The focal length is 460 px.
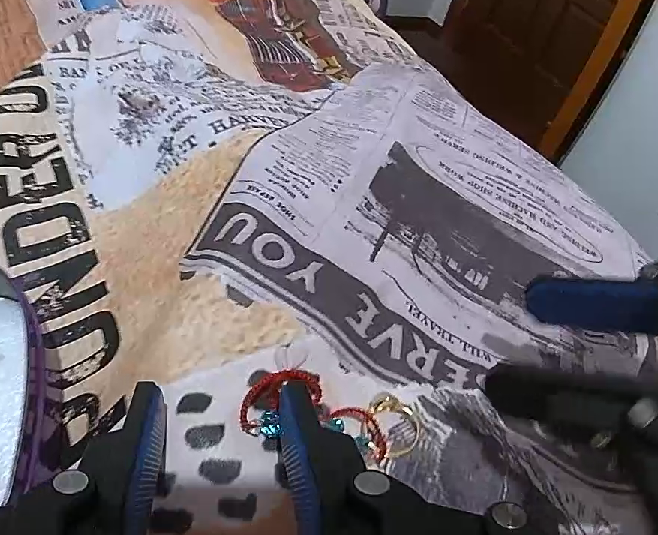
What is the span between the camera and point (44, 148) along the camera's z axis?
8.49 inches

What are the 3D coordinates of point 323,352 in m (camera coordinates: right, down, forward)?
(-0.001, 0.028, 0.151)

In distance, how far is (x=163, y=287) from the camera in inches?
6.52

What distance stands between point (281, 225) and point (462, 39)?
2.125 metres

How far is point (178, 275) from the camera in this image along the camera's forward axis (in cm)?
16.6

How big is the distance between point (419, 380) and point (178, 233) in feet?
0.362

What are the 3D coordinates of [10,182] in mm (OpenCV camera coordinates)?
(-160, -46, 191)

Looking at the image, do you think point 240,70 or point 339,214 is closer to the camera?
point 339,214

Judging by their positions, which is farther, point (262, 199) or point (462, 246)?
point (462, 246)

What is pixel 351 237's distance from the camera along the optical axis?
0.194 meters

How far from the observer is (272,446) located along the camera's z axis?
0.412ft

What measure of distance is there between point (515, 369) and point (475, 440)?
0.038m

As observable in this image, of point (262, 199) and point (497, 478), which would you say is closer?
point (497, 478)

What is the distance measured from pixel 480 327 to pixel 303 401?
0.109 m

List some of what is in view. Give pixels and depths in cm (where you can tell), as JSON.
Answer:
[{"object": "gold ring", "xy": [395, 406]}, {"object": "purple heart-shaped jewelry box", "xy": [31, 366], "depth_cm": 12.4}, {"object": "patchwork-print blanket", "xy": [146, 171], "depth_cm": 21.2}]

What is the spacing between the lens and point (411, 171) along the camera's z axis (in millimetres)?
249

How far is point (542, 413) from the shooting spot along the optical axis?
0.113 m

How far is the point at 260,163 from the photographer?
196 millimetres
